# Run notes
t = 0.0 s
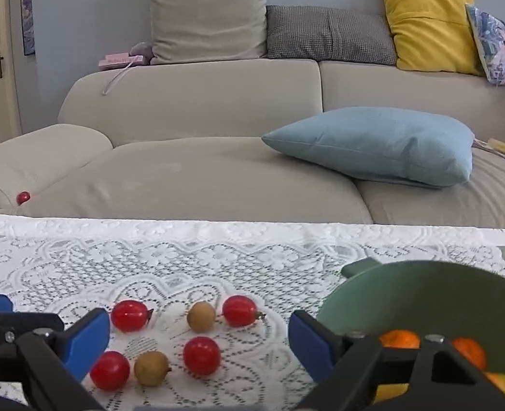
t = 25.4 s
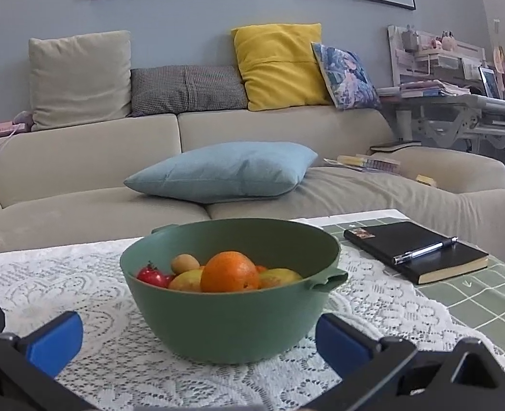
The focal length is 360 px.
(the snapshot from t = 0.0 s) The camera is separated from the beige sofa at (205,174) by 0.73 m.
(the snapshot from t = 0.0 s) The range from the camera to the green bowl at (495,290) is 0.23 m.
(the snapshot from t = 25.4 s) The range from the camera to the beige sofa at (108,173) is 1.29 m.
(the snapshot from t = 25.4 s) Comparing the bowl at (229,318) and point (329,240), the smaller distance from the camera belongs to the bowl at (229,318).
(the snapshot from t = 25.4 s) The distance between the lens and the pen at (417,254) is 0.45 m.
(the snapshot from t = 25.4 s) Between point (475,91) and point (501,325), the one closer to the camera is point (501,325).
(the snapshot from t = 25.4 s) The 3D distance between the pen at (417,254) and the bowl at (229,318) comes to 0.32 m.
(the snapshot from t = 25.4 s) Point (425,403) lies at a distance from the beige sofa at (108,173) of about 1.37 m.
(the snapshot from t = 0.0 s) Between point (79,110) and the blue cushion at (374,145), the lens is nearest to the blue cushion at (374,145).
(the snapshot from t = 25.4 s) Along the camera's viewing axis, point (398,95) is 1.56 m out.
